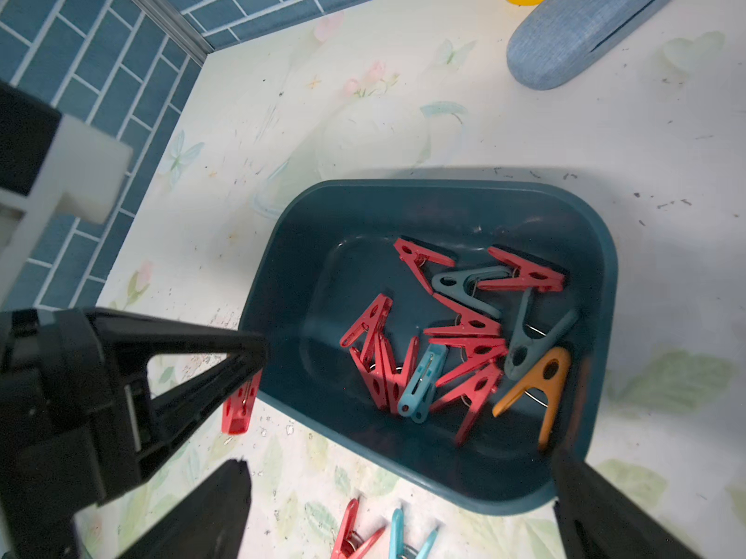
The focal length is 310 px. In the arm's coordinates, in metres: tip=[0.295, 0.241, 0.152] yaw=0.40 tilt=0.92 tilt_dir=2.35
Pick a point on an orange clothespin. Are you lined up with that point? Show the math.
Orange clothespin: at (547, 375)
Going straight down, the gripper lands at: (482, 443)
Gap right in the image ≈ 0.046 m
Gap up in the image ≈ 0.038 m
Image right, in the arm's axes = (cos(yaw), sin(yaw)) = (cos(0.40), sin(0.40)) = (0.921, 0.389)
Image up, in the arm's axes = (-sin(yaw), cos(yaw)) = (-0.389, 0.921)
Move = gap right × image right + gap up × image up = 0.046 × (0.921, 0.389) + 0.038 × (-0.389, 0.921) = (0.028, 0.053) m
Goal = tip + move = (0.295, 0.241) + (0.028, 0.053) = (0.323, 0.294) m
Distance to move = √(0.028² + 0.053²) = 0.060 m
Lined up (within 0.02 m)? 0.060 ≥ 0.02, so no
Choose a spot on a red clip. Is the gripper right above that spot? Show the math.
Red clip: at (476, 324)
Going straight down, the gripper lands at: (482, 443)
Gap right in the image ≈ 0.003 m
Gap up in the image ≈ 0.075 m
Image right, in the arm's axes = (cos(yaw), sin(yaw)) = (cos(0.40), sin(0.40)) = (0.921, 0.389)
Image up, in the arm's axes = (-sin(yaw), cos(yaw)) = (-0.389, 0.921)
Move = gap right × image right + gap up × image up = 0.003 × (0.921, 0.389) + 0.075 × (-0.389, 0.921) = (-0.026, 0.070) m
Goal = tip + move = (0.295, 0.241) + (-0.026, 0.070) = (0.269, 0.311) m
Distance to move = √((-0.026)² + 0.070²) = 0.075 m
Lined up (within 0.02 m)? 0.075 ≥ 0.02, so no
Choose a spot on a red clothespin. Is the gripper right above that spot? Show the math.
Red clothespin: at (535, 276)
Going straight down, the gripper lands at: (482, 443)
Gap right in the image ≈ 0.047 m
Gap up in the image ≈ 0.102 m
Image right, in the arm's axes = (cos(yaw), sin(yaw)) = (cos(0.40), sin(0.40)) = (0.921, 0.389)
Image up, in the arm's axes = (-sin(yaw), cos(yaw)) = (-0.389, 0.921)
Move = gap right × image right + gap up × image up = 0.047 × (0.921, 0.389) + 0.102 × (-0.389, 0.921) = (0.004, 0.112) m
Goal = tip + move = (0.295, 0.241) + (0.004, 0.112) = (0.299, 0.353) m
Distance to move = √(0.004² + 0.112²) = 0.112 m
Lined up (within 0.02 m)? 0.112 ≥ 0.02, so no
